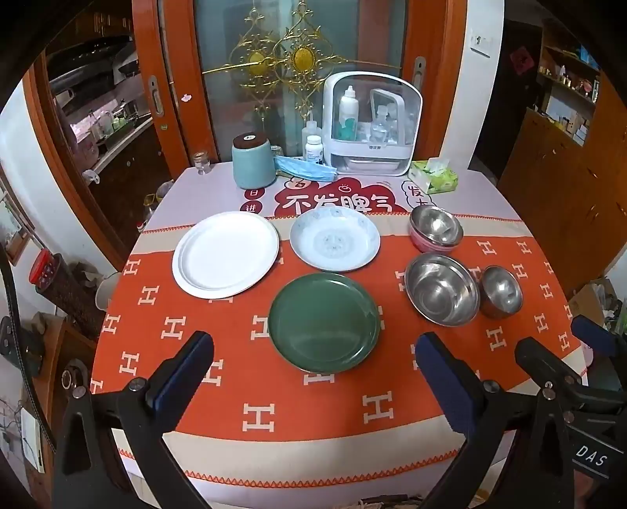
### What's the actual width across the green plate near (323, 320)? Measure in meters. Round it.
0.18 meters

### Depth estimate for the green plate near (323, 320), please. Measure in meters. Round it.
0.39 meters

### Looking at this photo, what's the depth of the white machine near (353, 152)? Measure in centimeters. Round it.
59 centimeters

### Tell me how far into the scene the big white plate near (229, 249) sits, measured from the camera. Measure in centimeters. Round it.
48 centimeters

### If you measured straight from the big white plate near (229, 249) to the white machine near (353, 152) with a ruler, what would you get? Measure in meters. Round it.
0.40 meters

